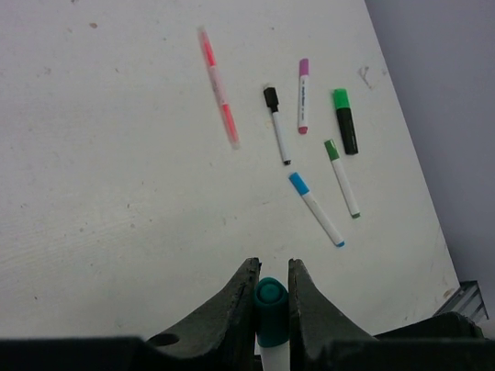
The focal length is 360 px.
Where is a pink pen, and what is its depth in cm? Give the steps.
Pixel: (218, 87)
Endpoints: (200, 28), (236, 148)
Size in pixels = √((236 − 200)² + (148 − 28)²) = 125 px
Real size ≈ 15.4 cm
Distance from the camera = focal length × real size / size in pixels = 360 × 15.4 / 125 = 44.4 cm
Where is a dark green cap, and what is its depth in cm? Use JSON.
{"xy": [331, 149], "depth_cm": 53.1}
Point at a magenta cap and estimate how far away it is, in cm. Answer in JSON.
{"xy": [302, 67], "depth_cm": 53.3}
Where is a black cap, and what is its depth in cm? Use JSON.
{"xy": [270, 96], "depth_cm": 46.8}
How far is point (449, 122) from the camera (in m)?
0.700
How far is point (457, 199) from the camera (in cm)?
72.2
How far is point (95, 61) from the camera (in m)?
0.340
